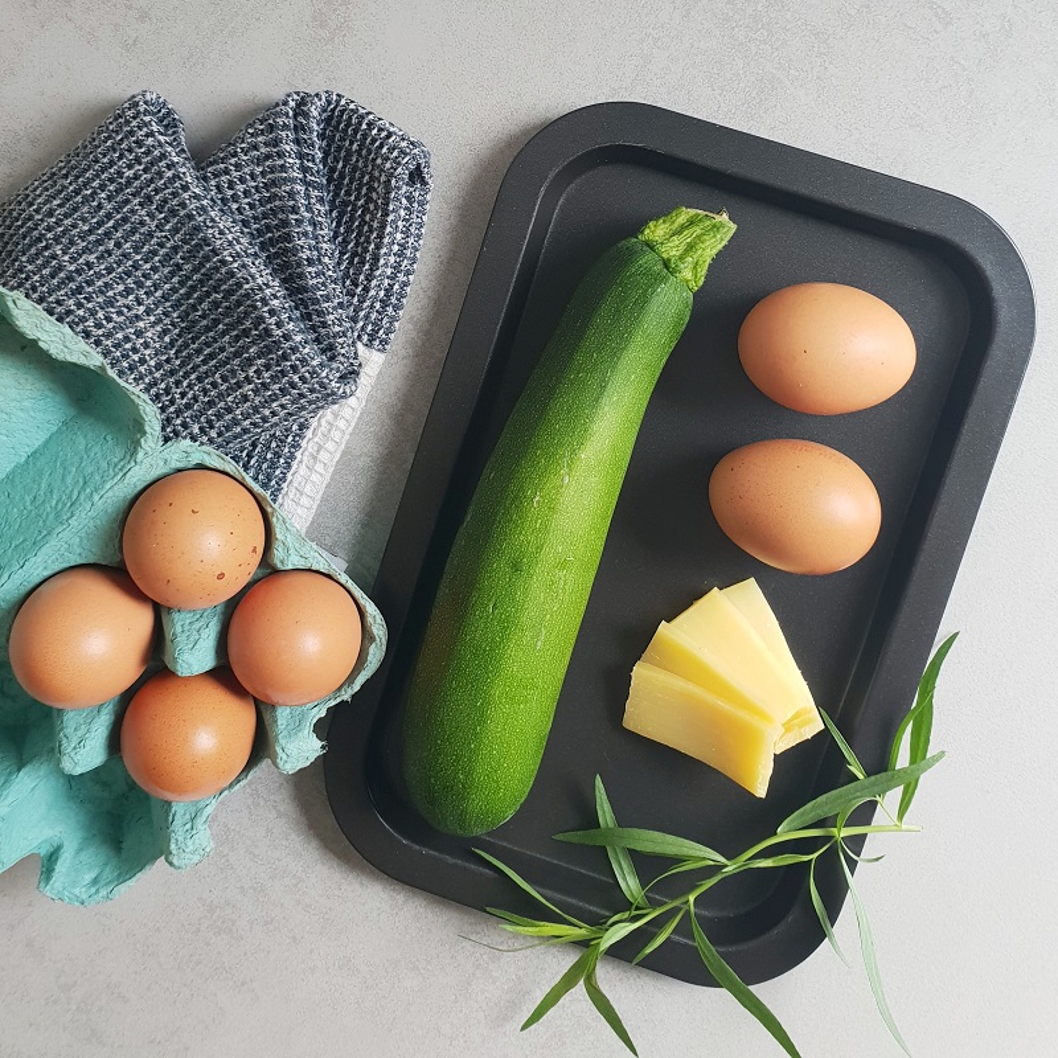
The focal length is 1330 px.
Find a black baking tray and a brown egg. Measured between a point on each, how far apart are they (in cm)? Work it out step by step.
Black baking tray: at (676, 520), depth: about 46.0 cm
Brown egg: at (825, 348), depth: about 41.8 cm
Difference across the image: about 6.8 cm
Depth difference = 46.0 - 41.8 = 4.2 cm
Total distance = sqrt(difference across the image^2 + depth difference^2) = sqrt(6.8^2 + 4.2^2) = 8.0 cm
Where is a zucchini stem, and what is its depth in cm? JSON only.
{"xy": [688, 241], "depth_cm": 43.8}
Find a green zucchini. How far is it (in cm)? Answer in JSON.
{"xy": [545, 530], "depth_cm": 42.7}
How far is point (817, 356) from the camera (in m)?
0.419
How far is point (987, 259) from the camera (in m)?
0.449
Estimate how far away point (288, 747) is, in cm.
41.7
